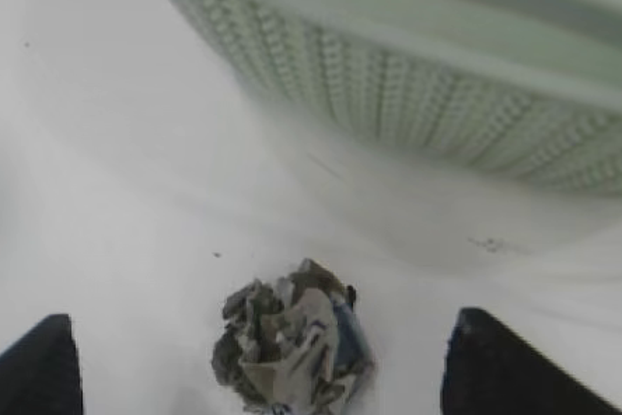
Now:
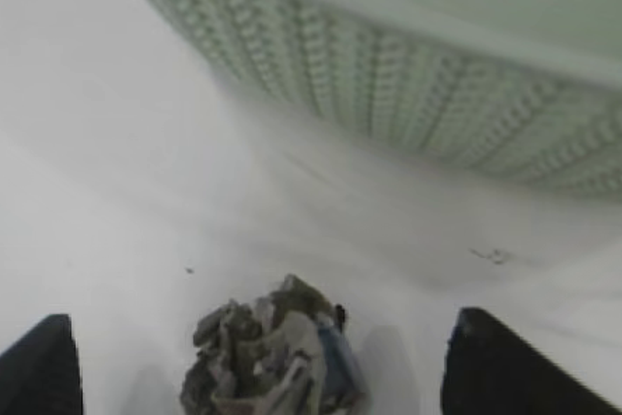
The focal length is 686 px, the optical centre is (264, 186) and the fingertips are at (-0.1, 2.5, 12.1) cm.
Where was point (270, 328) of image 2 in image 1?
[290, 303]
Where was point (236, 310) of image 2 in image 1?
[259, 288]
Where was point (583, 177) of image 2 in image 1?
[564, 174]
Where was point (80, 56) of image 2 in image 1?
[119, 67]
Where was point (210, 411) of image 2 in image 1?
[237, 375]
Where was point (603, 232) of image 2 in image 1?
[587, 224]
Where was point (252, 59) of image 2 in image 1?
[278, 72]
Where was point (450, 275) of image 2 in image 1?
[448, 260]
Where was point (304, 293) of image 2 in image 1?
[319, 274]
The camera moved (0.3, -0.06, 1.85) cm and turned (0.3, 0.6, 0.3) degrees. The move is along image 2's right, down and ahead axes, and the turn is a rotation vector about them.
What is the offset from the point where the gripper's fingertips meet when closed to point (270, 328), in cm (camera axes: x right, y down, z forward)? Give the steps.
In image 1: (290, 303)
Lens distortion: small
With the camera's turn undone = (290, 303) rotated by (-0.3, -0.6, -0.3) degrees = (283, 307)
Shift in y = 307 - 328 = -21 px
Pixels from centre = 307 - 186 = 121 px
Depth = (focal length · move down - pixels from centre · move ahead) / shift = (686 · (-0.06) - 121 · 1.85) / (-21) = (-41.16 - 223.85) / (-21) = -265.01 / (-21) = 12.6 cm
Right of the camera = (x - centre x) · depth / focal length = (270 - 264) · 12.6 / 686 = 0.1 cm
Down from the camera = (y - centre y) · depth / focal length = (328 - 186) · 12.6 / 686 = 2.6 cm
Offset = (right, down, depth) - fingertips = (0.1, 2.6, 12.6) - (-0.1, 2.5, 12.1) = (0.2, 0.1, 0.5) cm
Between the fingers? yes
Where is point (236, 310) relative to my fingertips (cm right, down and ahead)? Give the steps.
In image 1: (259, 288)
Lens distortion: small
With the camera's turn undone = (259, 288) rotated by (-0.3, -0.6, -0.3) degrees = (252, 292)
Shift in y = 292 - 310 = -18 px
Pixels from centre = 292 - 186 = 106 px
Depth = (focal length · move down - pixels from centre · move ahead) / shift = (686 · (-0.06) - 106 · 1.85) / (-18) = (-41.16 - 196.1) / (-18) = -237.26 / (-18) = 13.2 cm
Right of the camera = (x - centre x) · depth / focal length = (236 - 264) · 13.2 / 686 = -0.5 cm
Down from the camera = (y - centre y) · depth / focal length = (310 - 186) · 13.2 / 686 = 2.4 cm
Offset = (right, down, depth) - fingertips = (-0.5, 2.4, 13.2) - (-0.1, 2.5, 12.1) = (-0.4, -0.1, 1.1) cm
Between the fingers? maybe
